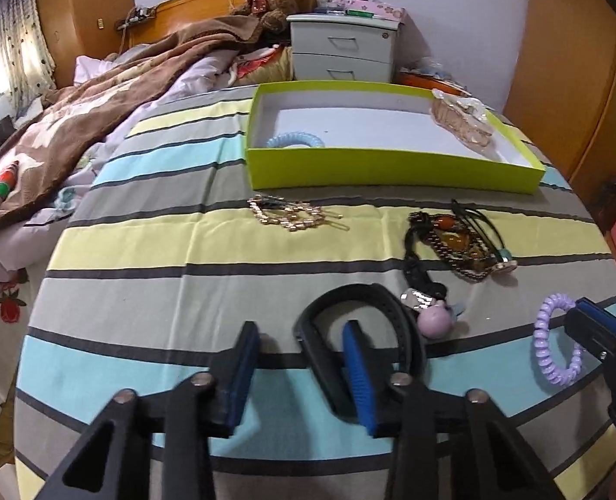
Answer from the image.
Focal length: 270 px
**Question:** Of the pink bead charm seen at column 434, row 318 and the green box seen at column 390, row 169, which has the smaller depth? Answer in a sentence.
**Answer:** Of the pink bead charm seen at column 434, row 318 and the green box seen at column 390, row 169, the lower depth value goes to the pink bead charm.

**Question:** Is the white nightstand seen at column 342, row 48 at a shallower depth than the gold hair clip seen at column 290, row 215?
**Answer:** No

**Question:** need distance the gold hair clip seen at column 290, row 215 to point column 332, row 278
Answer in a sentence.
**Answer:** A straight line from the gold hair clip seen at column 290, row 215 to point column 332, row 278 would be 52 mm long.

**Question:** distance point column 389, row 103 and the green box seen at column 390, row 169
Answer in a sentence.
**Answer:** The distance of point column 389, row 103 from the green box seen at column 390, row 169 is about 155 mm.

